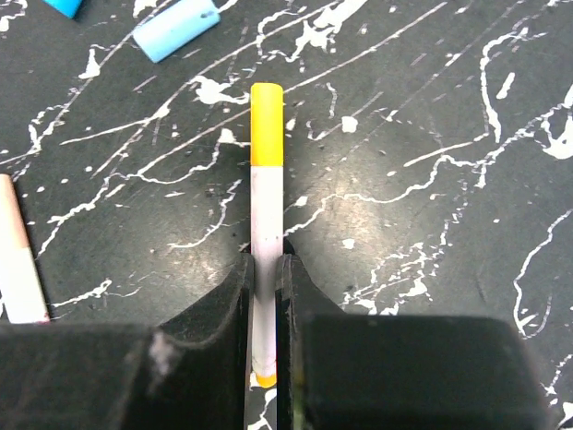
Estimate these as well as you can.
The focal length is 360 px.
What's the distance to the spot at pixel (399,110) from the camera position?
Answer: Close to 14.4 centimetres.
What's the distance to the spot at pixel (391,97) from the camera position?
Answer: Close to 14.4 centimetres.
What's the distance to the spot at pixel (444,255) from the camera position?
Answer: Close to 15.4 centimetres.
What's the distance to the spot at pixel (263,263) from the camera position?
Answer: Close to 14.0 centimetres.
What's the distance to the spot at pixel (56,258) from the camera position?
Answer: Close to 15.1 centimetres.
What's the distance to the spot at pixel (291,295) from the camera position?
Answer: Close to 9.6 centimetres.
